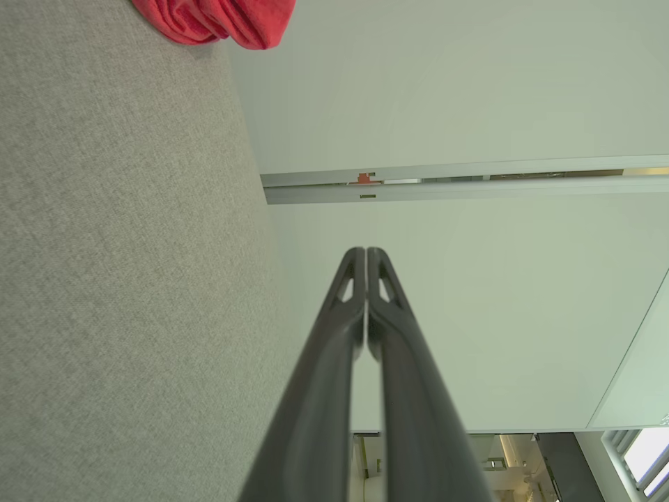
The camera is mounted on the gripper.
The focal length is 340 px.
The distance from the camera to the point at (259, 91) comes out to 0.658 meters.
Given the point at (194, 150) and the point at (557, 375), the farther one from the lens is the point at (557, 375).
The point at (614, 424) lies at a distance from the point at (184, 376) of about 1.527 meters.
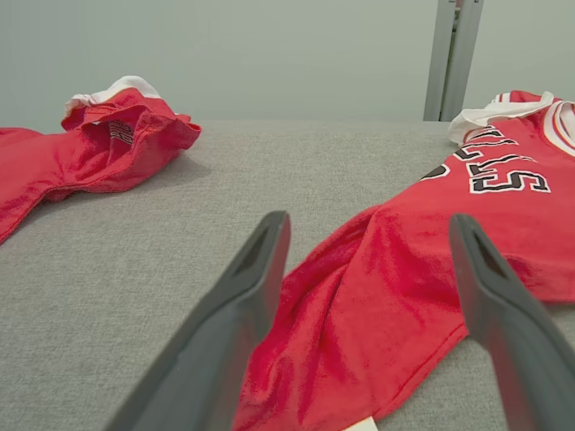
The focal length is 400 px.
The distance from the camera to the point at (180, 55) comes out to 0.750 meters.
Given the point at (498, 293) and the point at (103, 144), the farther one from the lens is the point at (103, 144).
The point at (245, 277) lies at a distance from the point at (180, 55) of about 0.754 meters.
